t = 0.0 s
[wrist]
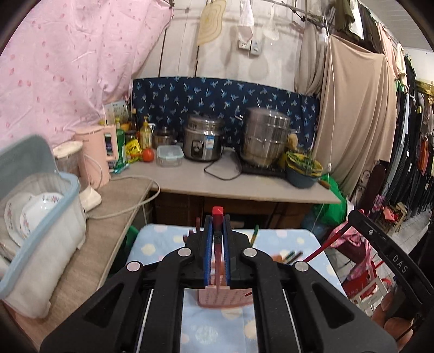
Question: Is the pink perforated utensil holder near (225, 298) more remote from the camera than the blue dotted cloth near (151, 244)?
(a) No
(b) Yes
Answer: (a) No

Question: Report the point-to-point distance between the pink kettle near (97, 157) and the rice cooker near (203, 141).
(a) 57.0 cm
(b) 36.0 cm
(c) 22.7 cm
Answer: (a) 57.0 cm

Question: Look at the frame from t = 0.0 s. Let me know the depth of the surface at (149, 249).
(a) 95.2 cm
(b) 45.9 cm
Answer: (b) 45.9 cm

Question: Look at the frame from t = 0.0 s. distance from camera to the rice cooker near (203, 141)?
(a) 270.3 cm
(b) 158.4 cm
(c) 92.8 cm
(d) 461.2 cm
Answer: (c) 92.8 cm

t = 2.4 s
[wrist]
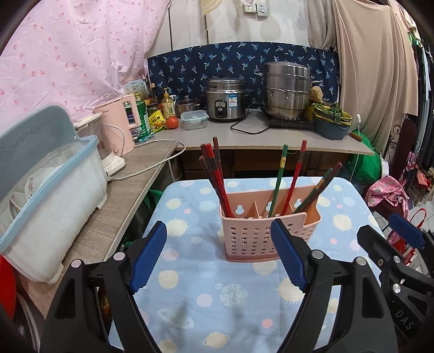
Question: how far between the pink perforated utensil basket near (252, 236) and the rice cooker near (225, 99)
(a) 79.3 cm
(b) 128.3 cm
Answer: (a) 79.3 cm

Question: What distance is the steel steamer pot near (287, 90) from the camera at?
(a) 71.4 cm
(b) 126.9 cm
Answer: (a) 71.4 cm

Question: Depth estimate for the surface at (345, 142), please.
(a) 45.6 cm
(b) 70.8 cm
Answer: (b) 70.8 cm

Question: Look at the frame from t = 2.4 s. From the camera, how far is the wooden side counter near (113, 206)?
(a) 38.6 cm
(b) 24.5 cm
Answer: (a) 38.6 cm

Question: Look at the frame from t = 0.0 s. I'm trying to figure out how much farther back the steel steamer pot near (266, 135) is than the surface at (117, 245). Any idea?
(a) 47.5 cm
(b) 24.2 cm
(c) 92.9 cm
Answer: (a) 47.5 cm

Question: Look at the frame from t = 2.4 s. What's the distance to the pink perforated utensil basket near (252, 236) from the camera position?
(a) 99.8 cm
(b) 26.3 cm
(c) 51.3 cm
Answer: (b) 26.3 cm

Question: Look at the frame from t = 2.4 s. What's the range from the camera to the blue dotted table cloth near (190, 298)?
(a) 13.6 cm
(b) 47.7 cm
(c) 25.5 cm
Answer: (c) 25.5 cm

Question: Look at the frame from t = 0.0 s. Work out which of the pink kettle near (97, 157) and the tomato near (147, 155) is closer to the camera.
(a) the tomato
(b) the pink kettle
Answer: (b) the pink kettle

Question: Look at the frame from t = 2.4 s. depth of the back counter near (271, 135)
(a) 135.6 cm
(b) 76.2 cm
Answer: (b) 76.2 cm

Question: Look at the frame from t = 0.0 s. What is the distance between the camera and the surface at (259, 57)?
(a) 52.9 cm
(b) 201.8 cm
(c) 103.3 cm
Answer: (c) 103.3 cm

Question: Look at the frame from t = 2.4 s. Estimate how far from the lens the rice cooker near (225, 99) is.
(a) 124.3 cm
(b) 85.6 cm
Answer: (b) 85.6 cm

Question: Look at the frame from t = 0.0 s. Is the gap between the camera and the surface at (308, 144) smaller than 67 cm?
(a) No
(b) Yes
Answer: (a) No

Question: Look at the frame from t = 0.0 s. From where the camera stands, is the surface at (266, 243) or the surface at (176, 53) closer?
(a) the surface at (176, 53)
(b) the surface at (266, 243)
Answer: (b) the surface at (266, 243)

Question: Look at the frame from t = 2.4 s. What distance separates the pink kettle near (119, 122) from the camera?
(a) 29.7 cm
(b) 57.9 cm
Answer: (b) 57.9 cm

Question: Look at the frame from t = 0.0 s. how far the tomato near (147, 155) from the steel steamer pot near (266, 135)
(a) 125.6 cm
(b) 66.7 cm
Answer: (b) 66.7 cm

